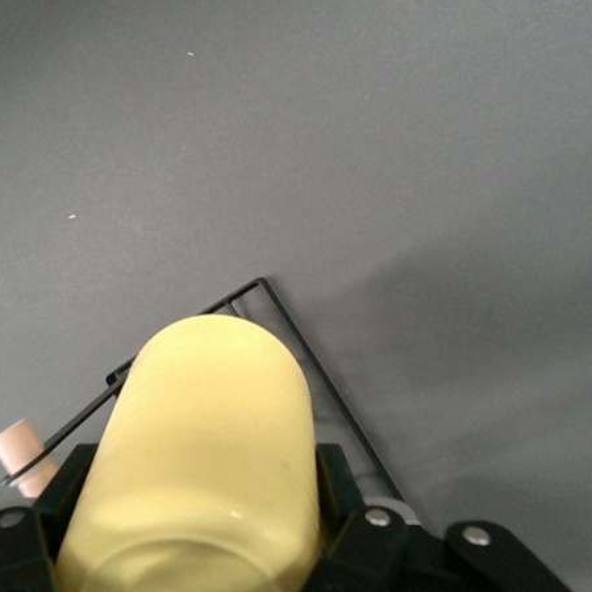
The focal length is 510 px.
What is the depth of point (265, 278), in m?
0.33
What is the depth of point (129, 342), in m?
0.36
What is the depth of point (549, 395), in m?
0.30
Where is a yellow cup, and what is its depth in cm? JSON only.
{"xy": [196, 515], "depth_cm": 10.7}
